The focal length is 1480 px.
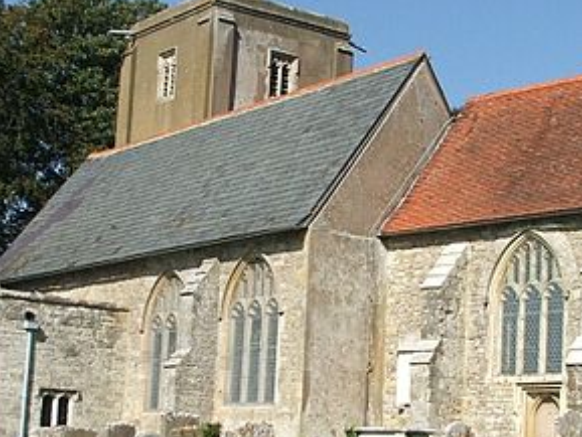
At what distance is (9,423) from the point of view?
3266 cm

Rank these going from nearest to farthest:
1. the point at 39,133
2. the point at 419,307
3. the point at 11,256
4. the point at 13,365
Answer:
the point at 419,307 < the point at 13,365 < the point at 11,256 < the point at 39,133

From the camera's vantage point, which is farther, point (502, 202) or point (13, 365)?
point (13, 365)

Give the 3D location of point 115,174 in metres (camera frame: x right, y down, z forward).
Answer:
(-4.65, -1.18, 39.90)

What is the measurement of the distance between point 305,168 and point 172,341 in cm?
560

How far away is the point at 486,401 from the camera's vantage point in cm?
2648

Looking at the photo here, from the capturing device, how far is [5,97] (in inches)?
1849

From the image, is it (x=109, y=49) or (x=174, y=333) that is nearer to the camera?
(x=174, y=333)

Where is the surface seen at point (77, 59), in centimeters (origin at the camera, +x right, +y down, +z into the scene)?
(-760, -569, 5360)

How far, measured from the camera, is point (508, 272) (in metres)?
26.7

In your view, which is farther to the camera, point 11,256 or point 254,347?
point 11,256

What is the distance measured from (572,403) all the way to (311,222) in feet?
23.5

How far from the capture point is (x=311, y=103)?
33.3 meters

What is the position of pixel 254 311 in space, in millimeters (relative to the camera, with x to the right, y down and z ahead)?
(-729, 1883, 30213)

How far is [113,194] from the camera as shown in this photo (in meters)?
38.4

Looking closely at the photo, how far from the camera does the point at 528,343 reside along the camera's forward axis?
85.8ft

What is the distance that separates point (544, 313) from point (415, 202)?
14.6 feet

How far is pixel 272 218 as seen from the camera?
29.6m

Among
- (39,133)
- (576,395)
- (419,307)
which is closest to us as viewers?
(576,395)

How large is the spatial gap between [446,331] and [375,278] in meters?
2.76

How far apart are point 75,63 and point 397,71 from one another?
24.9m

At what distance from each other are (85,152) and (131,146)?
34.9 feet

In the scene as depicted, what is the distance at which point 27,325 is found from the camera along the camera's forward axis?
3331cm
